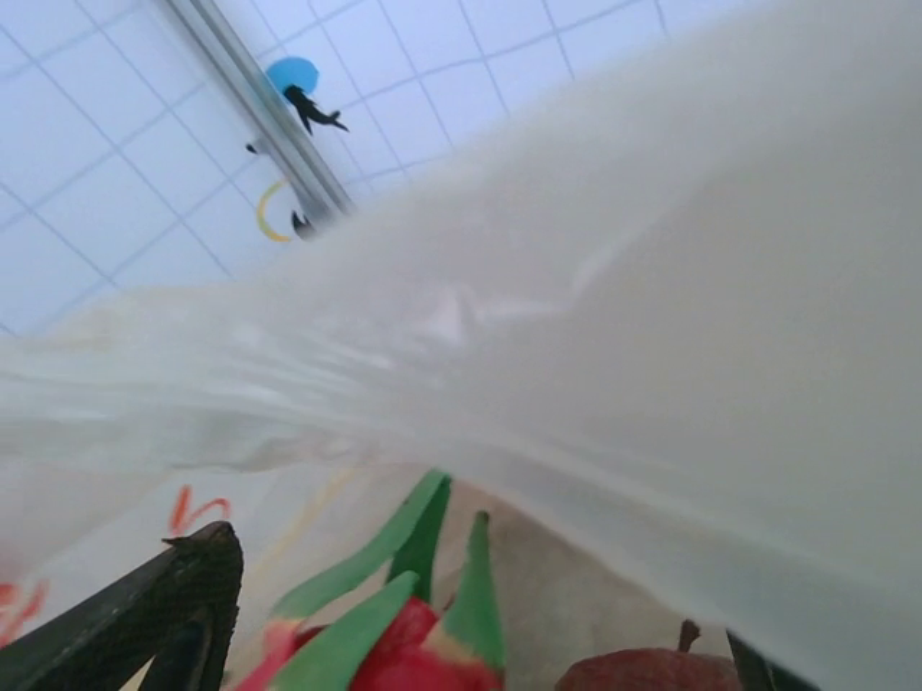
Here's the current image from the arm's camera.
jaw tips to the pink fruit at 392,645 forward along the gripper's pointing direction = 1.3 inches
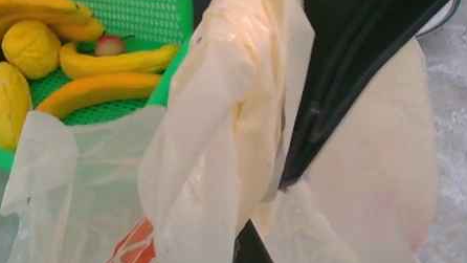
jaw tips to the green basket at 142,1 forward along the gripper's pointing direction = 16.3 inches
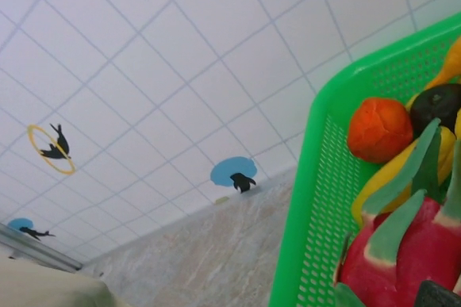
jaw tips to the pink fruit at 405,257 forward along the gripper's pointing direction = 3.1 inches
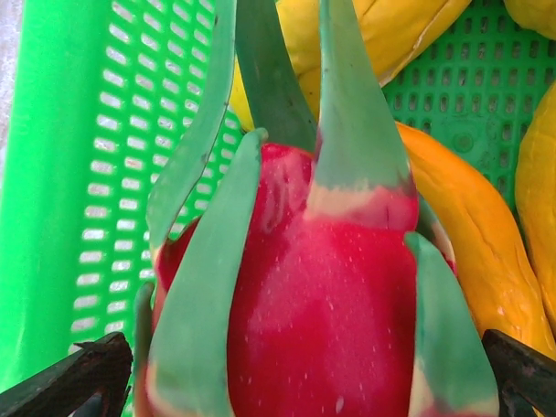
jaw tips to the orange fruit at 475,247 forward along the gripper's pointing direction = 1.4 inches
